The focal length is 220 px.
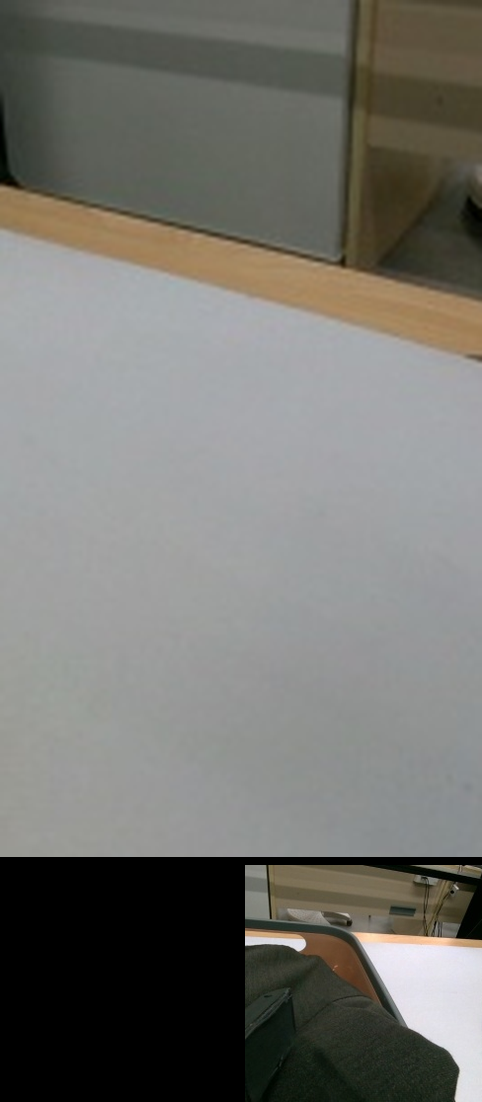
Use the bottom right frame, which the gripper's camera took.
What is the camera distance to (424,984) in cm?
36.2

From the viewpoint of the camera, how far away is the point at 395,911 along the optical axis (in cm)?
158.2

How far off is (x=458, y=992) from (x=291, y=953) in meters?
0.277

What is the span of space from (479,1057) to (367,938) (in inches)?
13.85

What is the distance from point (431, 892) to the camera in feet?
5.053

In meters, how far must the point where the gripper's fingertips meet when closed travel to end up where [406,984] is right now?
0.244

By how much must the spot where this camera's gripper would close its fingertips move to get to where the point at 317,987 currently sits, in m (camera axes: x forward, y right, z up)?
(0.081, -0.053, 0.003)

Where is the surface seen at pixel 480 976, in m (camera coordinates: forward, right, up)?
(0.423, 0.234, 0.015)

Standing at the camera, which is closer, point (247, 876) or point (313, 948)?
point (313, 948)

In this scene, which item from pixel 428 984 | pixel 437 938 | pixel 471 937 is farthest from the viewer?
pixel 471 937

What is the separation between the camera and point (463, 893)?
160.9 cm

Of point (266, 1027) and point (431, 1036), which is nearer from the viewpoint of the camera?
point (266, 1027)

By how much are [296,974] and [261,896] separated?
126.4cm

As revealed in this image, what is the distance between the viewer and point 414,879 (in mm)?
1460

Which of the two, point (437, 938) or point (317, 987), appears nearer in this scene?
point (317, 987)

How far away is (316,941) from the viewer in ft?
0.854

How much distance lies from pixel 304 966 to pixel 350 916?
2233mm

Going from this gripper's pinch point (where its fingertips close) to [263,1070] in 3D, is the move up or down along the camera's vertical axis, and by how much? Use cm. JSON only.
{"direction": "down", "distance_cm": 2.1}

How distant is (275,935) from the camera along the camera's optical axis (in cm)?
44.3

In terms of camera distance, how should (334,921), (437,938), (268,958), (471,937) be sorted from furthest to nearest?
(334,921)
(471,937)
(437,938)
(268,958)

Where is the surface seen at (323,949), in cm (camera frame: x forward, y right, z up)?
(26.6, -4.9, 4.2)

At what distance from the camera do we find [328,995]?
18.2 centimetres

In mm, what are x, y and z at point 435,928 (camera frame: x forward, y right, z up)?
(1760, 592, 453)

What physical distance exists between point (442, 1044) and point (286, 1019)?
0.221 meters

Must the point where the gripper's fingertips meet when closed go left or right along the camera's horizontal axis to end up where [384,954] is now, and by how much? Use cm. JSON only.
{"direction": "right", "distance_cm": 3.1}

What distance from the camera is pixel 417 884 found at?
1488mm

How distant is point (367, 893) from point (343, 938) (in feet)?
4.301
